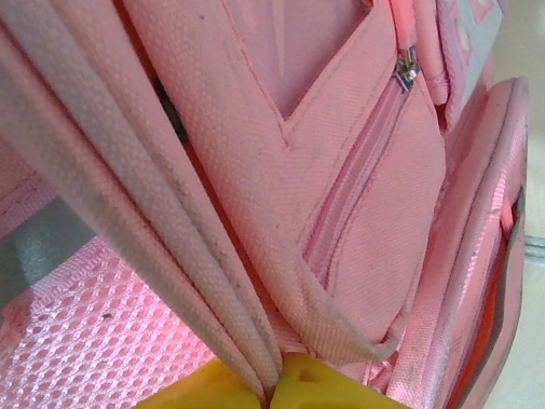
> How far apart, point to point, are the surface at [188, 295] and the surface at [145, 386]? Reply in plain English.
The distance is about 2.1 inches.
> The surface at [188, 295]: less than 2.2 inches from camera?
No.
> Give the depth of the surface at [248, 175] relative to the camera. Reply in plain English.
It's 3.5 inches away.
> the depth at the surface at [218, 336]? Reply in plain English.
Maybe 3.2 inches.
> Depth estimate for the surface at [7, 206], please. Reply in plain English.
I'd say 3.5 inches.
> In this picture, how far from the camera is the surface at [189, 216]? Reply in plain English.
2.9 inches, roughly.
